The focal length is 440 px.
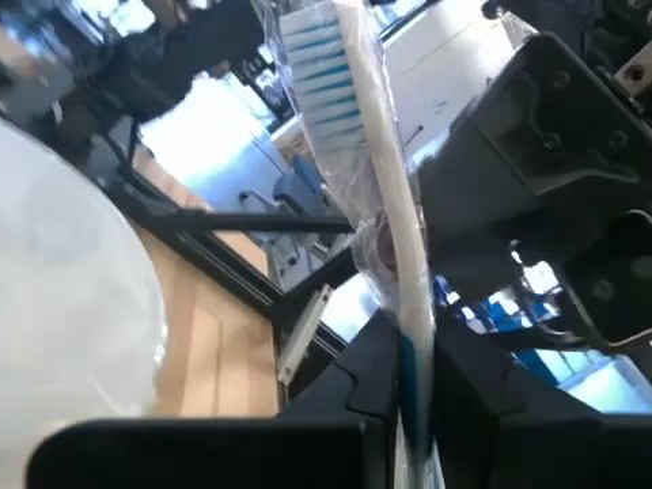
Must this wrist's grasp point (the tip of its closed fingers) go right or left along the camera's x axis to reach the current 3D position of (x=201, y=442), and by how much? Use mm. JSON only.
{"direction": "left", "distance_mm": 32}

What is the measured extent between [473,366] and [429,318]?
16mm

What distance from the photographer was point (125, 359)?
0.124 meters

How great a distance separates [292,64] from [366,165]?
0.082 feet

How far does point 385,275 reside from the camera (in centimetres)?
9.4

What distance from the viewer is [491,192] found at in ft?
0.395

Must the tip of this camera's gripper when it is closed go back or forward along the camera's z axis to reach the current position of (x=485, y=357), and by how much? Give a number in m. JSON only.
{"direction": "back", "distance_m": 0.034}

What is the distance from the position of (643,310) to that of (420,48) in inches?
173.62

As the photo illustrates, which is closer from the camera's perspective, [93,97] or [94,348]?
[94,348]

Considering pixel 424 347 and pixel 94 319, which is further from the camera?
pixel 94 319

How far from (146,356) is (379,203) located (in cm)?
8.5

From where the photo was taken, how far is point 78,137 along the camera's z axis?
508mm

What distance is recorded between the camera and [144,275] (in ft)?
0.512

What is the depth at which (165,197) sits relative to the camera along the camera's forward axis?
0.609 meters

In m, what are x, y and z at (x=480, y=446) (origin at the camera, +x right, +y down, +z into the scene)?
(0.022, 0.029, 0.061)

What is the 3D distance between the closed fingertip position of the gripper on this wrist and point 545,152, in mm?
72

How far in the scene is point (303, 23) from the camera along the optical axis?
88 mm

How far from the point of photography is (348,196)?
0.095 m

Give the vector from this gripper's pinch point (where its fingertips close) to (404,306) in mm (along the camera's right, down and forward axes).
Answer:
(-6, -8, -22)

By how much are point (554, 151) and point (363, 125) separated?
0.258ft

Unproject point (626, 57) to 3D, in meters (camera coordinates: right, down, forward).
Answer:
(0.105, -0.065, 0.142)

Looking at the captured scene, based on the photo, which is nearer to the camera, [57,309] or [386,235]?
[386,235]

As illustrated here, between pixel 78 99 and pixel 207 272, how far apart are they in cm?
25.1

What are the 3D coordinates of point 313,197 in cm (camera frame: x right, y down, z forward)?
(-6.7, -27.3, 259.6)

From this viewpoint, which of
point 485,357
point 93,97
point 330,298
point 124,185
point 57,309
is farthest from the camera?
point 330,298

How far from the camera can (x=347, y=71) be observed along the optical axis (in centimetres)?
8.6

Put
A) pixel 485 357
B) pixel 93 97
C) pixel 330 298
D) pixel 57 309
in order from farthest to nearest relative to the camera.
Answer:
1. pixel 330 298
2. pixel 93 97
3. pixel 57 309
4. pixel 485 357
